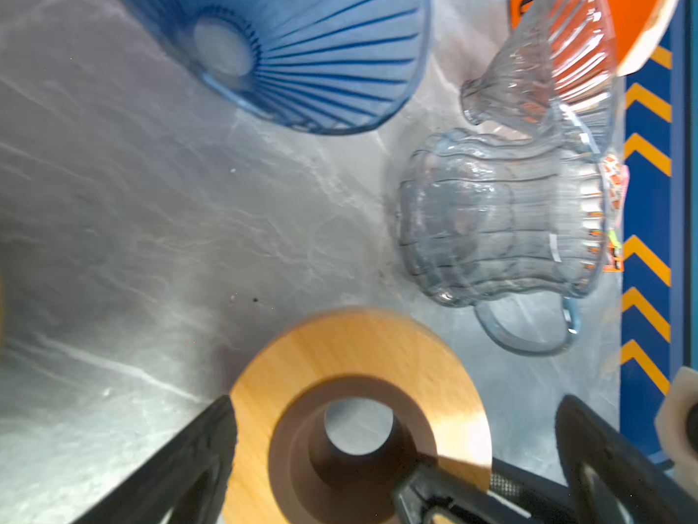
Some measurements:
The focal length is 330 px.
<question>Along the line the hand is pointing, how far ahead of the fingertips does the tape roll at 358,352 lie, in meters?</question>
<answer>0.022m ahead.</answer>
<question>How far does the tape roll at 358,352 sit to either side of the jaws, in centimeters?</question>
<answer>For the tape roll at 358,352: 1.2cm left.</answer>
